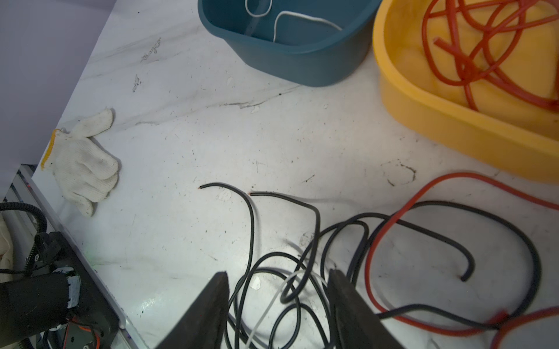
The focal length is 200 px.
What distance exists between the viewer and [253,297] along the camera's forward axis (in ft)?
0.593

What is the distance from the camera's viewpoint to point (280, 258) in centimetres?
17.8

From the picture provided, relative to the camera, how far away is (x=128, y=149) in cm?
28.4

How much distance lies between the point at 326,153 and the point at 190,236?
0.553 feet

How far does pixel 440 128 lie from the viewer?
122 mm

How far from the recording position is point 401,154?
0.519ft

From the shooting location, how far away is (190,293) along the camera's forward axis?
20.5 centimetres

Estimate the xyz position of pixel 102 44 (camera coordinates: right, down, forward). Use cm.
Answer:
(-32.5, -21.7, 36.6)

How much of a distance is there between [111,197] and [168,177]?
107 mm

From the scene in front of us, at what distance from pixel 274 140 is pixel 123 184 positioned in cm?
22.9

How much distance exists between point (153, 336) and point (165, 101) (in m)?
0.266

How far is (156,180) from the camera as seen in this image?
25.2cm

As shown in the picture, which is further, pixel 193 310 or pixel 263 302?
pixel 263 302

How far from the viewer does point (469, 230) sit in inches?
5.34

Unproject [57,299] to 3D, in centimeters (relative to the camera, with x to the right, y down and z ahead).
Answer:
(-25.6, 14.3, 22.9)

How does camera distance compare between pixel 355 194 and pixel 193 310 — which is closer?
pixel 193 310

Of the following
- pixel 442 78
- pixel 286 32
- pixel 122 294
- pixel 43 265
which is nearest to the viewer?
pixel 442 78

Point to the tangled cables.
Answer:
(252, 230)
